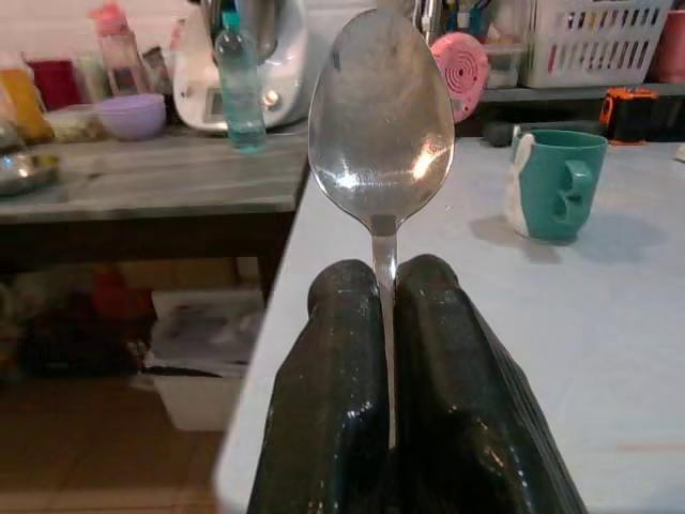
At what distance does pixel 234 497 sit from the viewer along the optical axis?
198mm

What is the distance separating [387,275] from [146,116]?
0.931 m

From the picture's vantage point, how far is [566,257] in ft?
1.270

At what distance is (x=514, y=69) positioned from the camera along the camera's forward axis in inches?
32.09

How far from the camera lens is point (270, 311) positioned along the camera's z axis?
0.334 m

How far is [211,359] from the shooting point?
948mm

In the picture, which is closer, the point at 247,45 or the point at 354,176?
the point at 354,176

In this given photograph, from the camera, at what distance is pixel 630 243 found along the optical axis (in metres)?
0.407

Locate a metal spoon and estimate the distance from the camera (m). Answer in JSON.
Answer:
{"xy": [381, 119], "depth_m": 0.123}

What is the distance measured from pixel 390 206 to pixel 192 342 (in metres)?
0.972

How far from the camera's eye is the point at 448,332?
2.65 inches

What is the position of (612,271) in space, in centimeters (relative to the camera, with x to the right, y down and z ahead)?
(22.8, 1.9, 36.4)

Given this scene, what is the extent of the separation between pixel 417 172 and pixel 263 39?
35.83 inches

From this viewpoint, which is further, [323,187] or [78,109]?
[78,109]

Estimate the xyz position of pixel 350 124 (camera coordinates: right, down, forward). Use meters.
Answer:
(0.002, -0.036, 0.124)

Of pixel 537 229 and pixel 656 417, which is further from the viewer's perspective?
pixel 537 229

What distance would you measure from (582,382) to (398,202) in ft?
0.662

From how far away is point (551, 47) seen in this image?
2.530 ft
